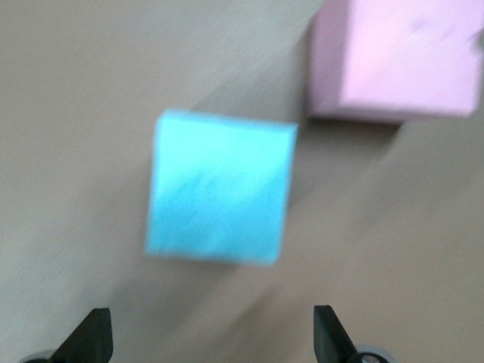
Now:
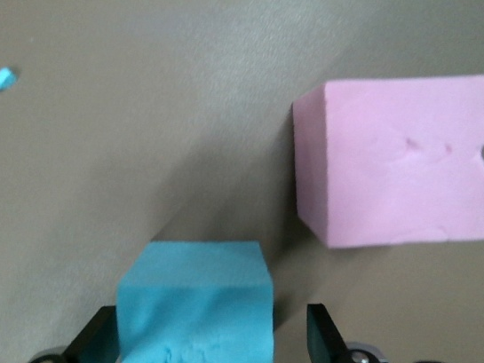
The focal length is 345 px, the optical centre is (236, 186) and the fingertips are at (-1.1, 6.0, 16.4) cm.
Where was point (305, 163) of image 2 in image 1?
[324, 52]
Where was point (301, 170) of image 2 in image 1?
[320, 62]
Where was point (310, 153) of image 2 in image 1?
[331, 38]
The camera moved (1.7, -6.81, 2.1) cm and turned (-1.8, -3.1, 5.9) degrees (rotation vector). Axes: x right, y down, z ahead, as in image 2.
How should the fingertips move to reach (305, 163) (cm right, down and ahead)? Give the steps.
Match in image 1: (324, 52)
Lens distortion: small
Corrected for the turn = (324, 52) rotated by (1.8, 3.1, -5.9) degrees = (330, 28)
Disparity in y = 28 - 163 = -135 px
Pixels from centre = 28 - 186 = -158 px
Depth = (focal length · move down - pixels from centre · move ahead) / disparity = (345 · (-6.81) - (-158) · 2.1) / (-135) = (-2349.45 - (-331.8)) / (-135) = -2017.65 / (-135) = 14.9 cm
Right of the camera = (x - centre x) · depth / focal length = (305 - 236) · 14.9 / 345 = 3.0 cm
Down from the camera = (y - centre y) · depth / focal length = (163 - 186) · 14.9 / 345 = -1.0 cm
Offset = (right, down, depth) - fingertips = (3.0, -1.0, 14.9) - (-1.1, 6.0, 16.4) = (4.1, -7.0, -1.5) cm
Between the fingers? no
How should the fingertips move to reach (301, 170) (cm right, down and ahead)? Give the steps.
Match in image 1: (320, 62)
Lens distortion: small
Corrected for the turn = (320, 62) rotated by (1.8, 3.1, -5.9) degrees = (327, 39)
Disparity in y = 39 - 170 = -131 px
Pixels from centre = 39 - 186 = -147 px
Depth = (focal length · move down - pixels from centre · move ahead) / disparity = (345 · (-6.81) - (-147) · 2.1) / (-131) = (-2349.45 - (-308.7)) / (-131) = -2040.75 / (-131) = 15.6 cm
Right of the camera = (x - centre x) · depth / focal length = (301 - 236) · 15.6 / 345 = 2.9 cm
Down from the camera = (y - centre y) · depth / focal length = (170 - 186) · 15.6 / 345 = -0.7 cm
Offset = (right, down, depth) - fingertips = (2.9, -0.7, 15.6) - (-1.1, 6.0, 16.4) = (4.0, -6.7, -0.8) cm
Between the fingers? no
